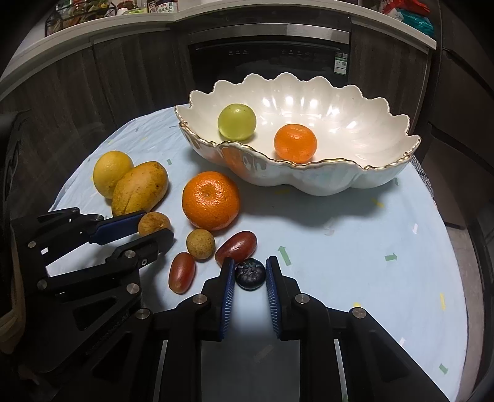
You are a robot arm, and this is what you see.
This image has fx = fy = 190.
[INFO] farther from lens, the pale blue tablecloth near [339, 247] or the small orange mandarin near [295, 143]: The small orange mandarin.
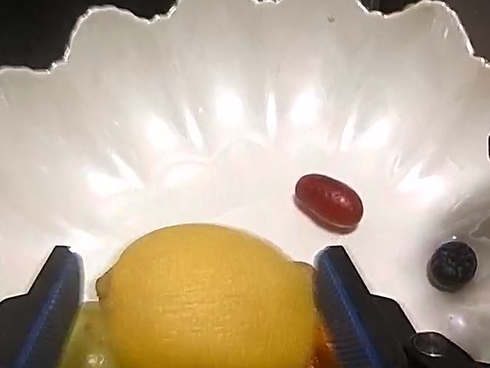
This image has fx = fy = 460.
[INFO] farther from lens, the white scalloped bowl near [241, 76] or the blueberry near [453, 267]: The white scalloped bowl.
